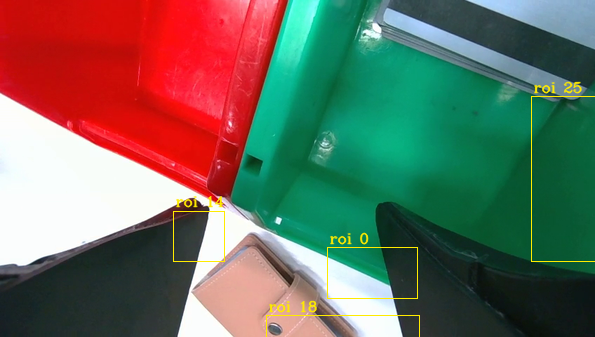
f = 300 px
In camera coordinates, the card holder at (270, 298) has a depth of 7.9 inches.
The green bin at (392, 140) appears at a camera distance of 6.3 inches.
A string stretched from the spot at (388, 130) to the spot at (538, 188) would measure 2.7 inches.
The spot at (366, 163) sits 6.6 inches from the camera.
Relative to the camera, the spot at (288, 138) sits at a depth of 4.3 inches.
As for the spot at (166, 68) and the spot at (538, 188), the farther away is the spot at (166, 68).
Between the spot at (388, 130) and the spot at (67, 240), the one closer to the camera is the spot at (388, 130).
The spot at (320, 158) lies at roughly 6.9 inches from the camera.
